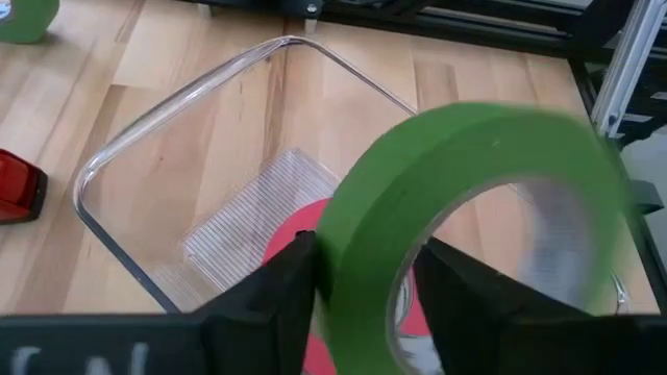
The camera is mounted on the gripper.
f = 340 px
(1) How should the jaws travel relative to themselves to get to the green tape roll at pixel (x=471, y=146) (m)? Answer in a sentence.
Solution: The fingertips need to go 0.02 meters to the right, 0.04 meters up and 0.01 meters back.
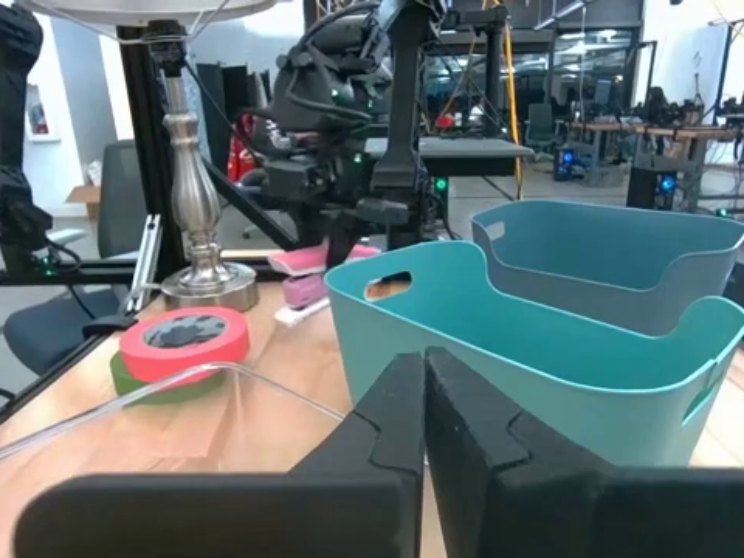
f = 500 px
(2) How should the jaws travel relative to themselves to get to the green tape roll at pixel (x=127, y=385) (m)? Answer in a sentence.
Solution: The fingertips need to go 0.24 meters to the left, 0.19 meters down and 0.30 meters forward.
